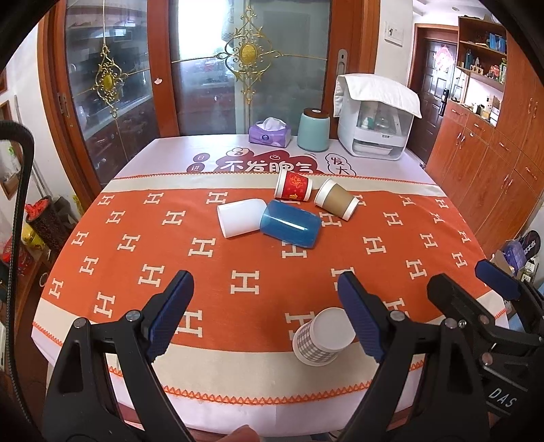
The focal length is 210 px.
Q: In terms of depth, which comes first from the camera: the tissue box at (x=278, y=138) or the blue cup at (x=291, y=224)?
A: the blue cup
Q: need width of the white cup at (x=240, y=217)
No need to be exact.
A: around 8 cm
Q: Tell me how wide the blue cup at (x=291, y=224) is. No need to be exact.
A: around 7 cm
